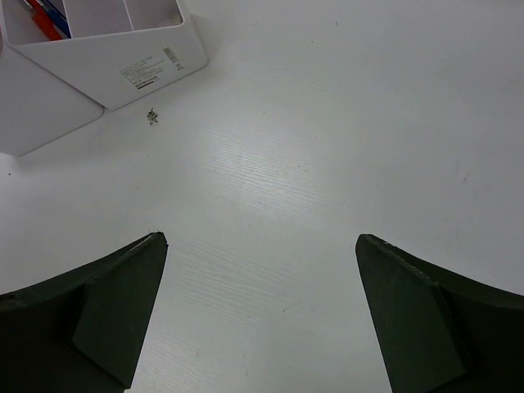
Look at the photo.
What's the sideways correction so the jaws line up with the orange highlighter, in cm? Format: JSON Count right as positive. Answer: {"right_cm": -22.7}
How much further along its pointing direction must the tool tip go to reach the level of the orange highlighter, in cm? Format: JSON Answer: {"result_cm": 26.8}
